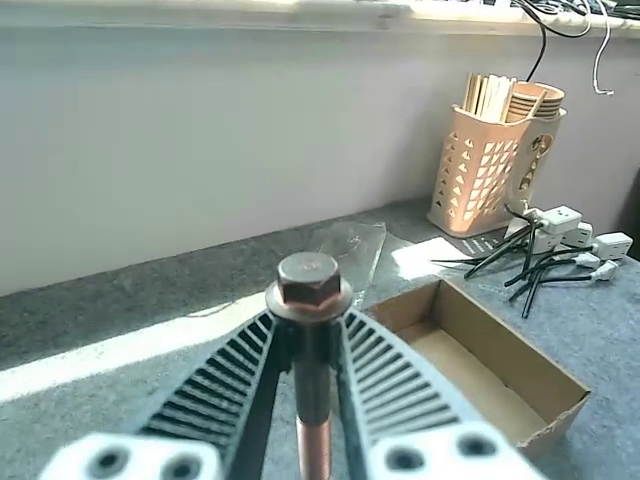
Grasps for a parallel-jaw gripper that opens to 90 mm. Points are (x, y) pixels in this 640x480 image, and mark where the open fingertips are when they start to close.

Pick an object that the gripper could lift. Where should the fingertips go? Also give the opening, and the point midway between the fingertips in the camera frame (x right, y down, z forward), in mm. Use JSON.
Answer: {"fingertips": [[581, 270], [602, 285]], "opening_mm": 30, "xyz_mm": [323, 46, 539]}

